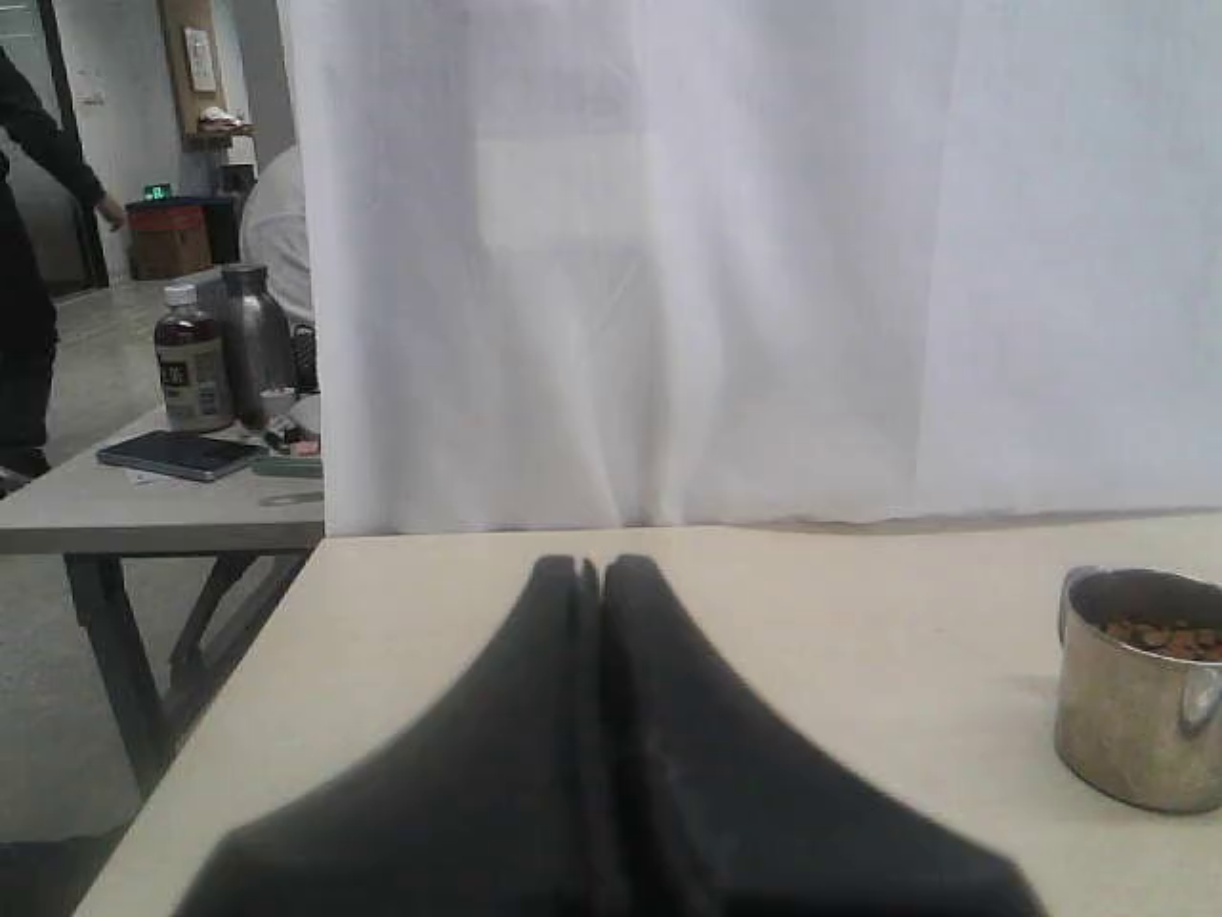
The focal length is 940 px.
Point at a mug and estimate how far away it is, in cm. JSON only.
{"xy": [1142, 688], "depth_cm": 40.1}
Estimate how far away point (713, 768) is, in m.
0.068
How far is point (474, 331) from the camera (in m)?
0.671
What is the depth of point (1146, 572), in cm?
46.7
